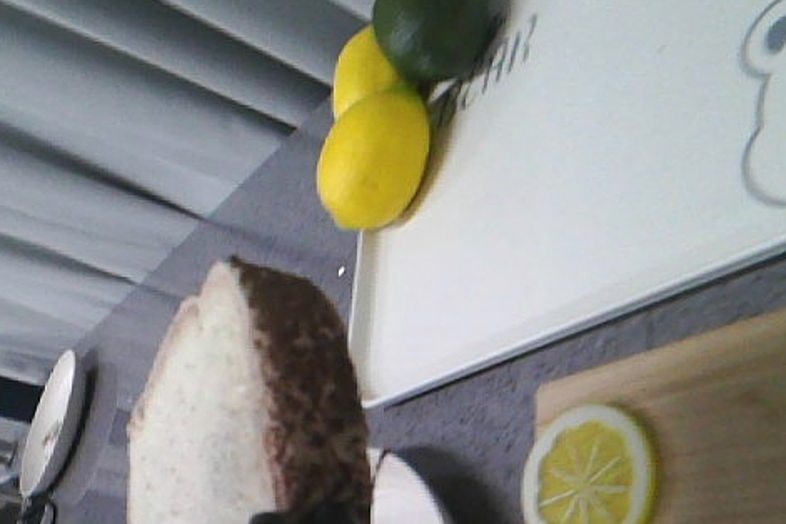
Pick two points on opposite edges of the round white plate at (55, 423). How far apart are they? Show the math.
Actual size ≈ 19.5 cm
Edge pixels: (29, 496), (77, 362)
Apparent size = √((77 - 29)² + (496 - 362)²) = 142 px
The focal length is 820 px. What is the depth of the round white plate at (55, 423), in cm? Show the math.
Distance = focal length · actual size / apparent size = 820 · 19.5 / 142 = 112.6 cm
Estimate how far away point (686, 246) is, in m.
0.307
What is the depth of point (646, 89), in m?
0.357
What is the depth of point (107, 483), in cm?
90.5
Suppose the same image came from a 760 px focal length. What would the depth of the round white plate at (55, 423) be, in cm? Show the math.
Distance = focal length · actual size / apparent size = 760 · 19.5 / 142 = 104.4 cm
